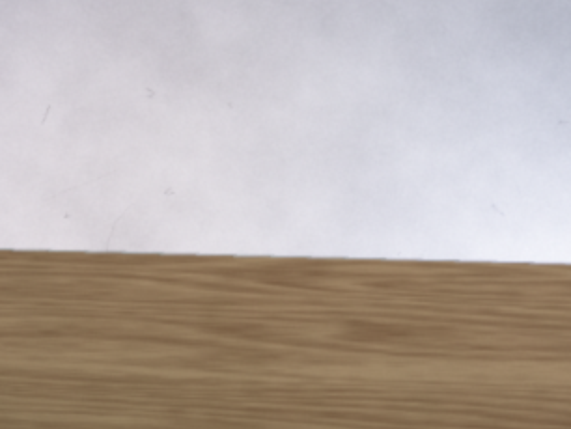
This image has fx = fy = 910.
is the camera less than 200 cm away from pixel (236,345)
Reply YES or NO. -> YES
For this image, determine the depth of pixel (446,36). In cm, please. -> 27
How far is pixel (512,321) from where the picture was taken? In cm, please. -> 134
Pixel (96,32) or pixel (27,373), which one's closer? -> pixel (96,32)
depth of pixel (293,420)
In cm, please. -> 145
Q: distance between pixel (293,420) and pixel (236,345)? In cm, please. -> 17
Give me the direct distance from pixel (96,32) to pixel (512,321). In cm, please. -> 115
